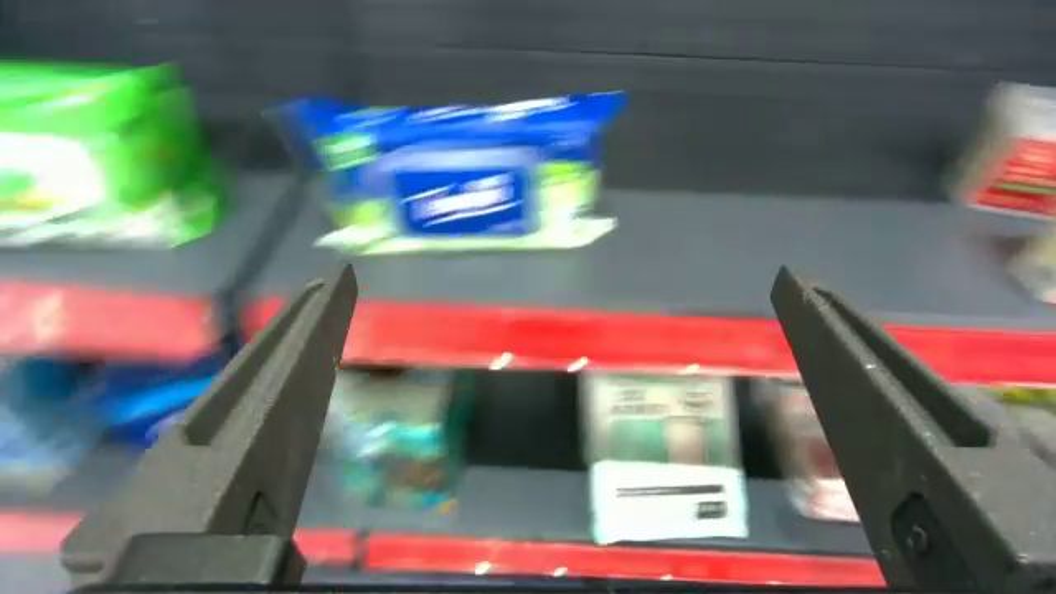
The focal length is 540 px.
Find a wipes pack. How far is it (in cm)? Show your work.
Location: (454, 165)
Edges: (462, 106), (469, 250)
Size in the image = √((469 - 462)² + (250 - 106)²) = 144 px
True size ≈ 9.7 cm
Depth = focal length · true size / size in the image = 540 · 9.7 / 144 = 36.4 cm
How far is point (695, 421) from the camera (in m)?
0.651
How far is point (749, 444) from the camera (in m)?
0.737
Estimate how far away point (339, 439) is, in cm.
54.7
